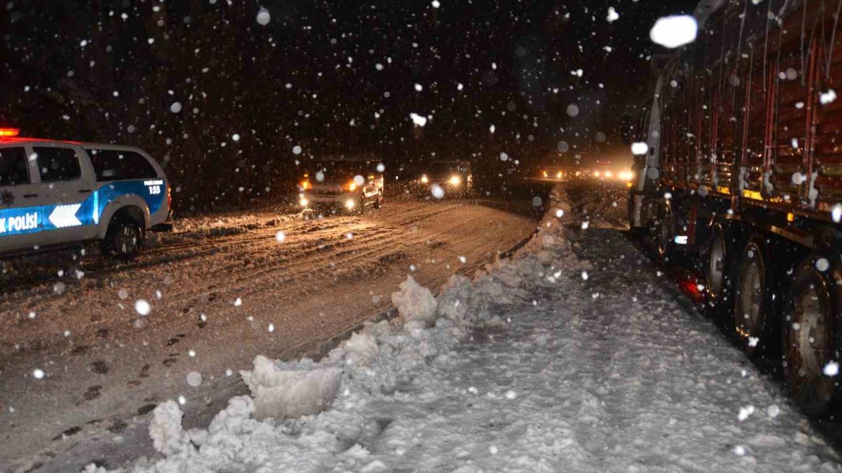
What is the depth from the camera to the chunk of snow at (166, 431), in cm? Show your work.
Opposite edges: (164, 401), (166, 455)
Physical size across the line of sight ≈ 33.3 cm
Size in the image = √((166 - 164)² + (455 - 401)²) = 54 px
Focal length ≈ 670 px
Distance from the camera = focal length × physical size / size in the image = 670 × 33.3 / 54 = 413.2 cm
